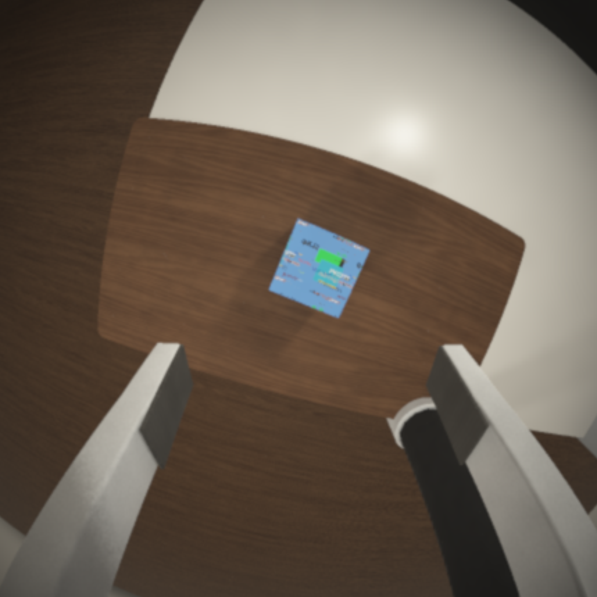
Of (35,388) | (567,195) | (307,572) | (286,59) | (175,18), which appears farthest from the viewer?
(307,572)

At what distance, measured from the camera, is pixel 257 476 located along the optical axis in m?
1.378

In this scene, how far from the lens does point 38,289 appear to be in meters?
1.136

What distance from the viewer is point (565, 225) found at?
338 millimetres

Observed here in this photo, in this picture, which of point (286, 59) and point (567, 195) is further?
point (567, 195)

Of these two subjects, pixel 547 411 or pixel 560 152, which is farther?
pixel 547 411

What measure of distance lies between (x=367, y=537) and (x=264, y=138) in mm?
2230

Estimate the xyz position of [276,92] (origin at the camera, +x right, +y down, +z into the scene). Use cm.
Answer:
(-2.4, -25.1, 30.7)

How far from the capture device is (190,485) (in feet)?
4.614

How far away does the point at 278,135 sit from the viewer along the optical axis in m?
0.320

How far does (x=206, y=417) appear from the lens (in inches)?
50.65

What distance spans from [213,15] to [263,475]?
171.8 cm

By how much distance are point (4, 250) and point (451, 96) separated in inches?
77.83

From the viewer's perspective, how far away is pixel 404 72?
29.7 centimetres

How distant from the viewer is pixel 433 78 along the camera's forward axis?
29.7 cm

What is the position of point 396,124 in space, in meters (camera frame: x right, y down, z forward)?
(0.121, -0.216, 0.315)

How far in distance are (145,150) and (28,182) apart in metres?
1.414

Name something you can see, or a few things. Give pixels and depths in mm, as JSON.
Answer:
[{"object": "box", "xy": [318, 268], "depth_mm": 259}]
